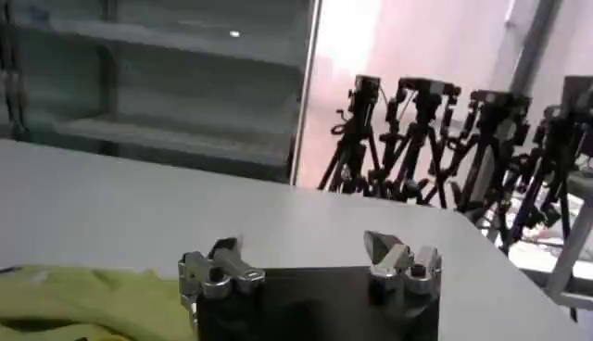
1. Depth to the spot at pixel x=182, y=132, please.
Looks like 129.1cm.
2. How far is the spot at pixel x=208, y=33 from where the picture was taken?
About 139.8cm from the camera.
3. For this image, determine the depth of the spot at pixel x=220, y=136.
Roughly 129.4cm from the viewpoint.
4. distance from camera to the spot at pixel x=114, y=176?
60.9cm, roughly.
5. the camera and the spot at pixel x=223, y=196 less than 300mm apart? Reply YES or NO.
NO.
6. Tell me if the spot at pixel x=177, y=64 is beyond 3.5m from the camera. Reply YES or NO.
NO.
